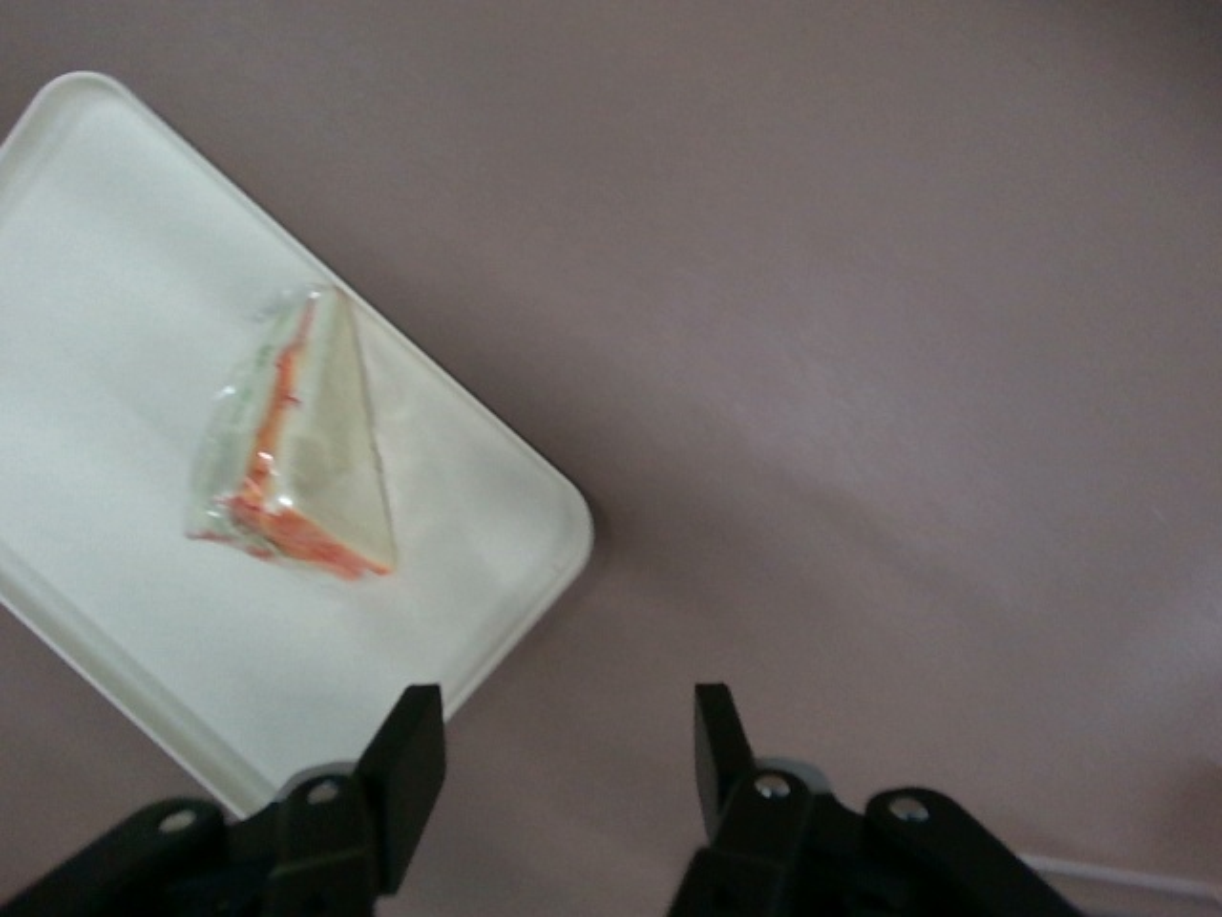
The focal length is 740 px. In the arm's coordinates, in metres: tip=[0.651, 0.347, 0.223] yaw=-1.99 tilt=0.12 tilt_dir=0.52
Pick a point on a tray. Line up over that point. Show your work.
Tray: at (113, 251)
Where the gripper would land: (647, 535)
Gap right in the image ≈ -0.287 m
Gap up in the image ≈ 0.160 m
Image right, in the arm's axes = (cos(yaw), sin(yaw)) = (cos(-1.99), sin(-1.99)) = (-0.407, -0.913)
Image up, in the arm's axes = (-sin(yaw), cos(yaw)) = (0.913, -0.407)
Move = gap right · image right + gap up · image up = -0.287 · (-0.407, -0.913) + 0.160 · (0.913, -0.407) = (0.263, 0.197) m
Goal = tip + move = (0.651, 0.347) + (0.263, 0.197) = (0.914, 0.544) m
Distance to move = √(0.263² + 0.197²) = 0.329 m
Lined up to begin with (within 0.02 m)? 0.329 ≥ 0.02, so no
